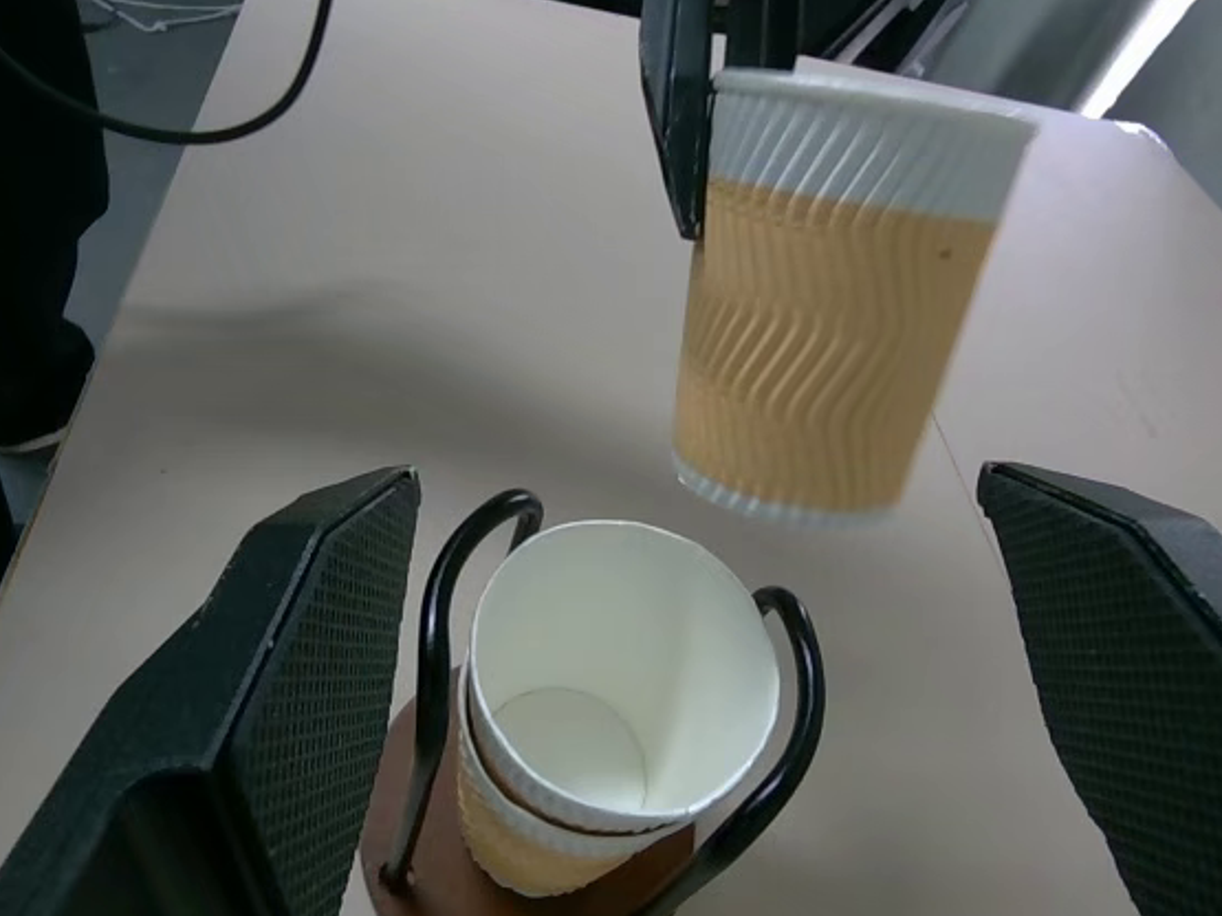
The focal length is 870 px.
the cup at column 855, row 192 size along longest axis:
8.7 centimetres
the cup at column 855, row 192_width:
5.4 centimetres
